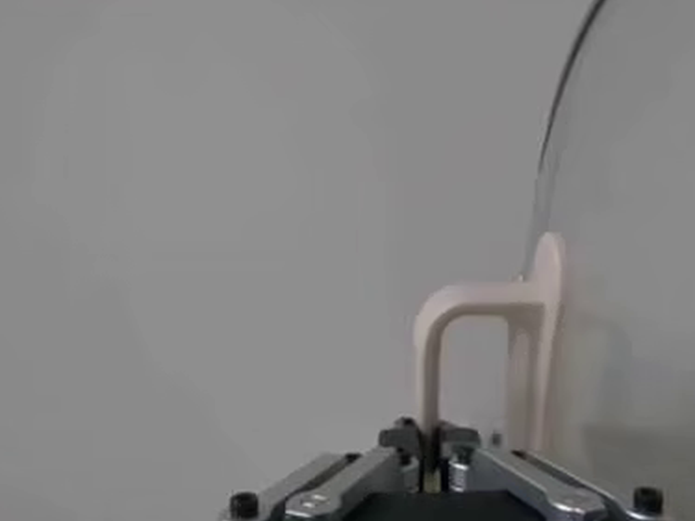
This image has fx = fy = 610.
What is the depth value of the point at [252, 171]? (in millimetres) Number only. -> 580
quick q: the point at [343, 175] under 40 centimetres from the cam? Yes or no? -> no
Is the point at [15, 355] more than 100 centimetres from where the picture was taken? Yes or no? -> no
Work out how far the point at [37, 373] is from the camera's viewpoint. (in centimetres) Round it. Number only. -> 69
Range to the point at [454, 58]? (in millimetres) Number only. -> 523
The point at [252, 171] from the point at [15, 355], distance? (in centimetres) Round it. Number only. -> 34
